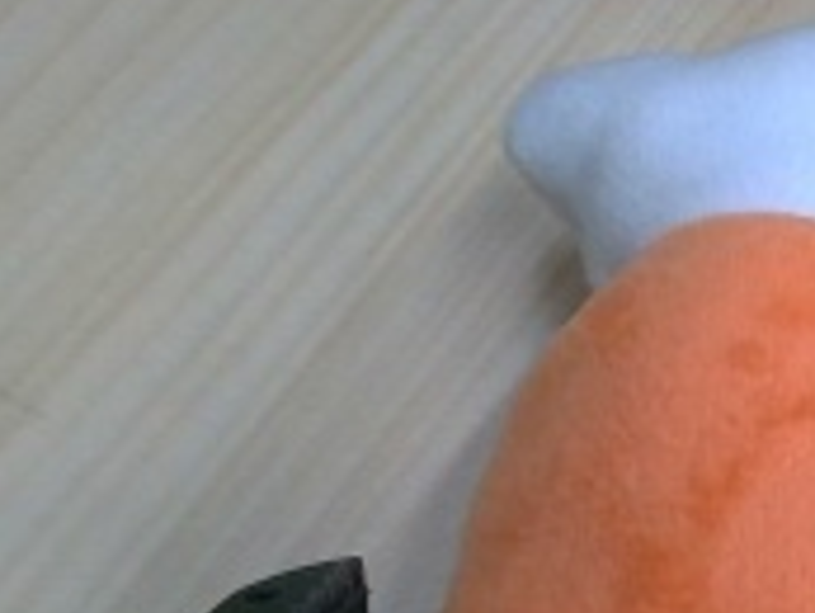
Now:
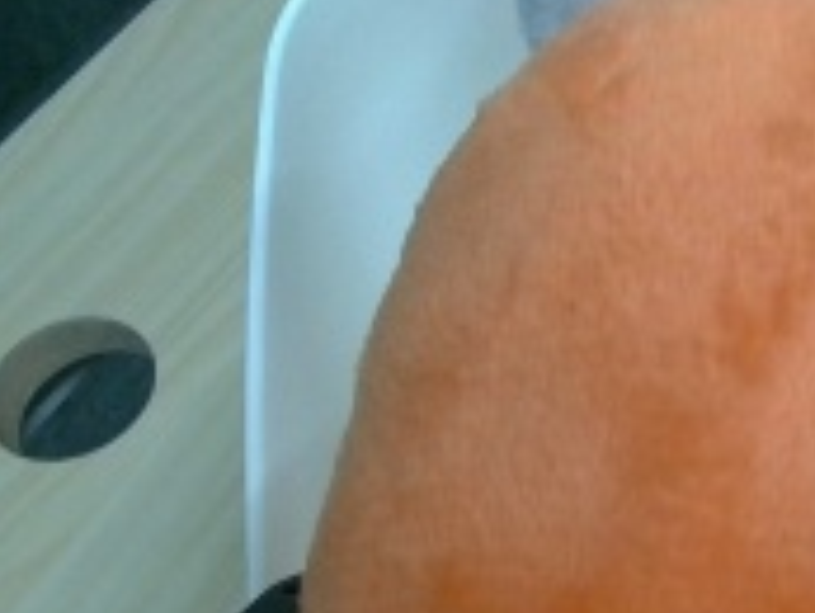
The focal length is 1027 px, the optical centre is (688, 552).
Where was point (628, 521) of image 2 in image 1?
moved
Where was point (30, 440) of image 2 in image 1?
out of view
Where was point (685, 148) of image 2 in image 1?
moved
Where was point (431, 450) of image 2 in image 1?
moved
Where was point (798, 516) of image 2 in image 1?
moved
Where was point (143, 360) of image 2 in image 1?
out of view
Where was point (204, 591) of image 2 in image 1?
out of view
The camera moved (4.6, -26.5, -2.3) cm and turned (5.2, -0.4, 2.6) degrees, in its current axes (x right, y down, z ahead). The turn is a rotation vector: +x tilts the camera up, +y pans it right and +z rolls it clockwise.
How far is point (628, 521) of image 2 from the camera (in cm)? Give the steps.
Same point in image 1: it moved, so can't triangulate
Depth ≈ 6.3 cm
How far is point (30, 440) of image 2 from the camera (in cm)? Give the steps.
Same point in image 1: out of view, so can't triangulate
Depth ≈ 30.2 cm
